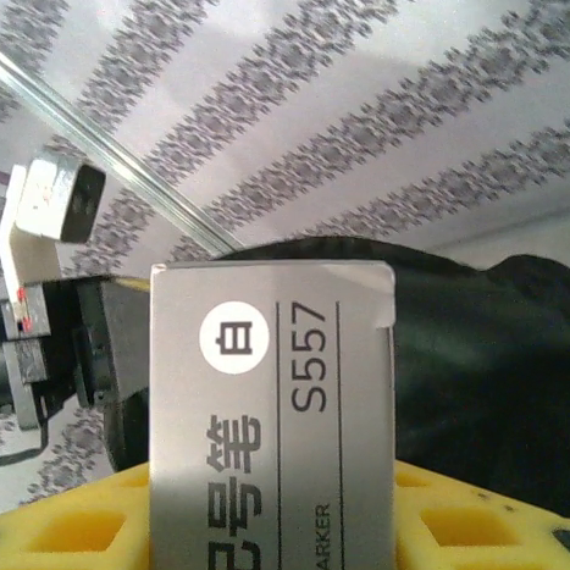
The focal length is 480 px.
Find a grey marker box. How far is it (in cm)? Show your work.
Location: (274, 377)
Edges: (151, 423), (393, 423)
Span in the image = 393 - 151 = 242 px
Actual span: about 3.2 cm
Depth = focal length * actual span / span in the image = 480 * 3.2 / 242 = 6.3 cm
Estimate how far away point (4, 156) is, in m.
0.73
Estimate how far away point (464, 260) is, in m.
0.66
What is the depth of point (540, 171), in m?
0.56
